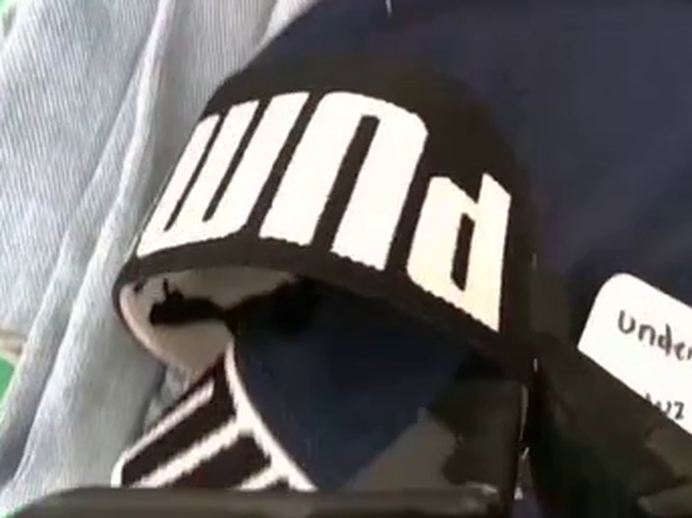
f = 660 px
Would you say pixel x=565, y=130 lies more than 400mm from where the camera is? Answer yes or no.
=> no
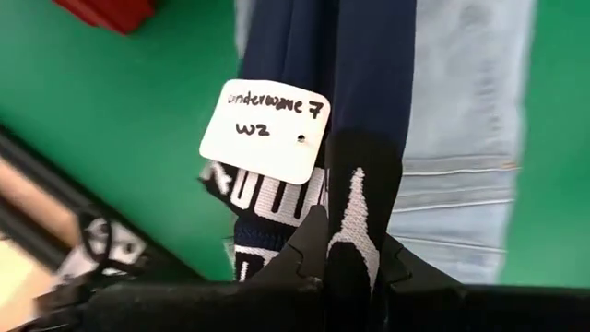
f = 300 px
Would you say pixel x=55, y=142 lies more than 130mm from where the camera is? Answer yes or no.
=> yes
